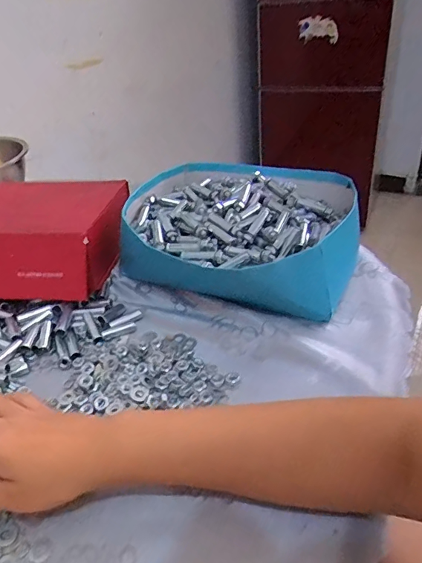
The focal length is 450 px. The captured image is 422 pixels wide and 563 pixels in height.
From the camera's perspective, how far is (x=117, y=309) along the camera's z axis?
0.529 metres

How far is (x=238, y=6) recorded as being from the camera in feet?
6.091

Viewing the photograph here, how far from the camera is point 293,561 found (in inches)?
11.65

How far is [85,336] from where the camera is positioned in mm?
491

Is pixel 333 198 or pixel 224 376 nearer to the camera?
pixel 224 376

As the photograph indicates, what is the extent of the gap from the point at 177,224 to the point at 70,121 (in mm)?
997

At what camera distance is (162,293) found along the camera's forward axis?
55.9cm

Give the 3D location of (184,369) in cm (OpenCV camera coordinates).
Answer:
(-2.6, 8.7, 44.0)

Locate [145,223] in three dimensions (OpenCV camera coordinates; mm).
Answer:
(-82, -72, 557)

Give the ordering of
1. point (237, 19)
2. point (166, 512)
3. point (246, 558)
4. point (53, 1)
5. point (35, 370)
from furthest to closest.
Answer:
1. point (237, 19)
2. point (53, 1)
3. point (35, 370)
4. point (166, 512)
5. point (246, 558)

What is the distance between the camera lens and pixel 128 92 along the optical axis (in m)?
1.500

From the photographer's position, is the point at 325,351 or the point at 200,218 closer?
the point at 325,351

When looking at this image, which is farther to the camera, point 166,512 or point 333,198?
point 333,198

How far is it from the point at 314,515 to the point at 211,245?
293mm

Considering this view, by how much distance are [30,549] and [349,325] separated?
1.174 ft

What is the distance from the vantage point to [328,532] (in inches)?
12.23

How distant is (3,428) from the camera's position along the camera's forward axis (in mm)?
330

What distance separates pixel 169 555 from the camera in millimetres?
302

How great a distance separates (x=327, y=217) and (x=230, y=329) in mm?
216

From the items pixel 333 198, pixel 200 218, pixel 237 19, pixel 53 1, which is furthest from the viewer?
pixel 237 19

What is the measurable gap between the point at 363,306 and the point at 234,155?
170.7cm

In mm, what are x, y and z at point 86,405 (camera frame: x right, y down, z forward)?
(-116, 116, 415)

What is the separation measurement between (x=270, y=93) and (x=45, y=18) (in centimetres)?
106.9
